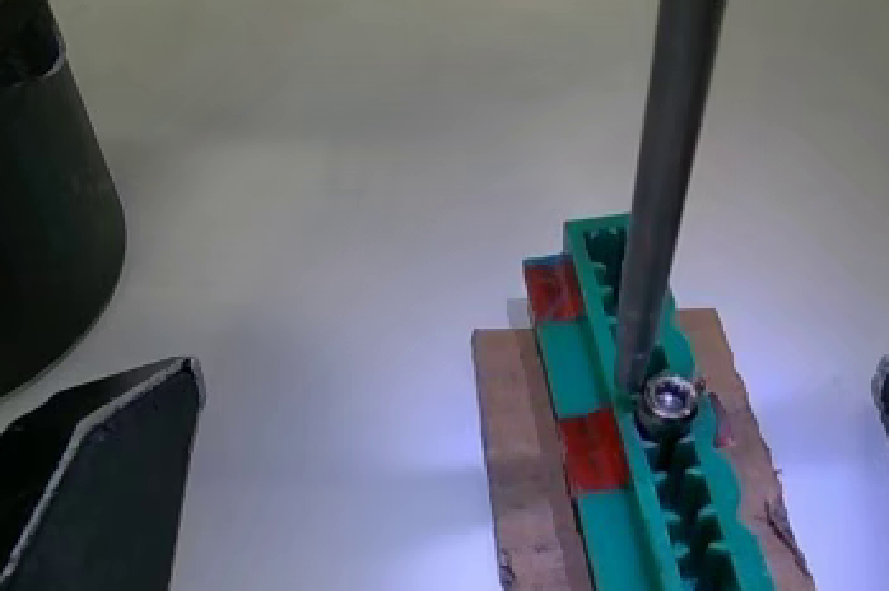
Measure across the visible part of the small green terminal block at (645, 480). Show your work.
Real size: about 1.3 cm
Endpoints: (575, 506), (721, 453)
Size in pixels = sqrt((721 - 575)^2 + (506 - 453)^2) = 155 px
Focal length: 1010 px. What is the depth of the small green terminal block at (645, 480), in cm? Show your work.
Distance = focal length * real size / size in pixels = 1010 * 1.3 / 155 = 8.5 cm
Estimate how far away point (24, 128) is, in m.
0.09
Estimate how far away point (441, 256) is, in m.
0.12
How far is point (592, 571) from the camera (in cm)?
8.5
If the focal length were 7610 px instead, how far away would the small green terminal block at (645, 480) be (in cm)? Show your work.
Distance = focal length * real size / size in pixels = 7610 * 1.3 / 155 = 63.8 cm
